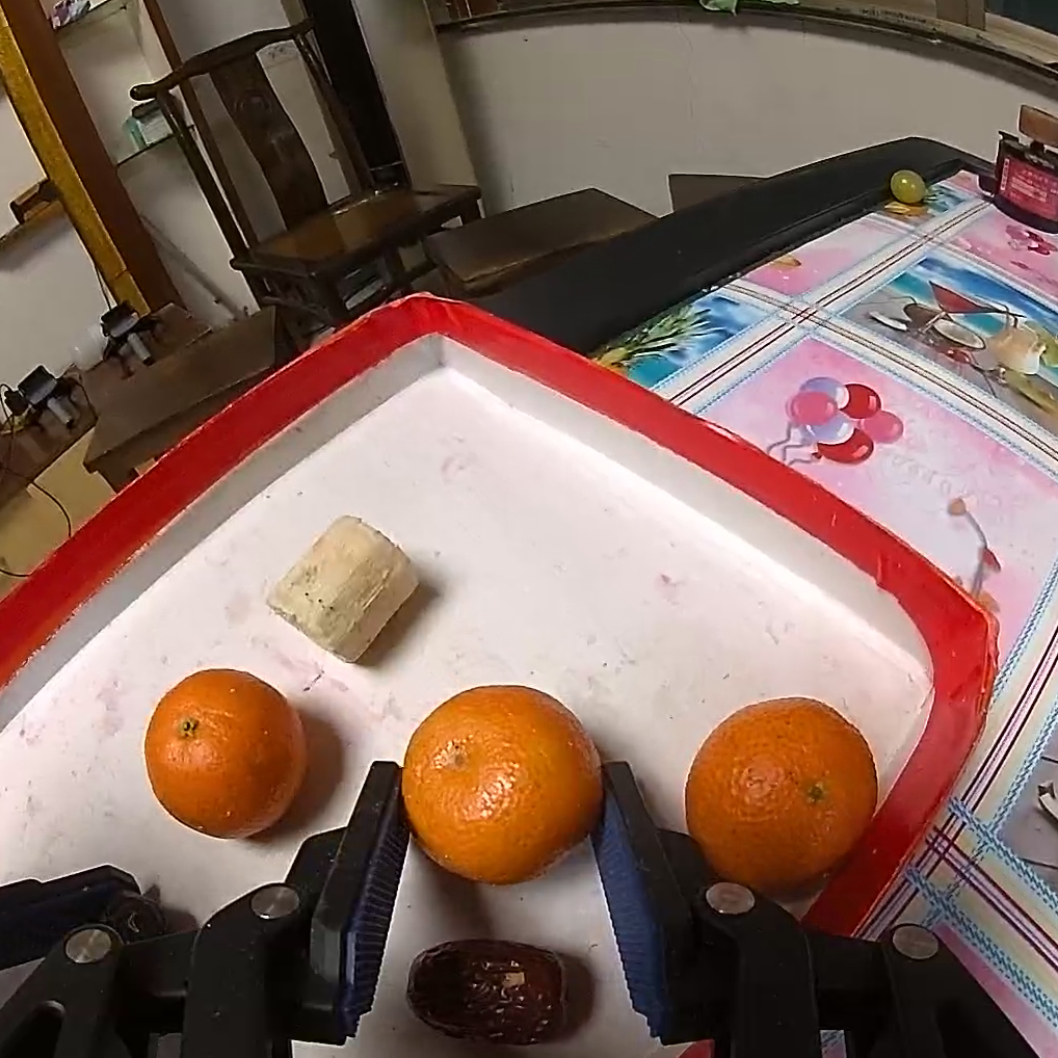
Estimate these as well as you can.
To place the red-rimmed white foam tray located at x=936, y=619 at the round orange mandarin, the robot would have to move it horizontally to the left in the image.
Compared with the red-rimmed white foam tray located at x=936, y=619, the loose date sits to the left in the photo.
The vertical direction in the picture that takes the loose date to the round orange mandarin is up.
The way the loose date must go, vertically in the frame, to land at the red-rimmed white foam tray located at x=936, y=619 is up.
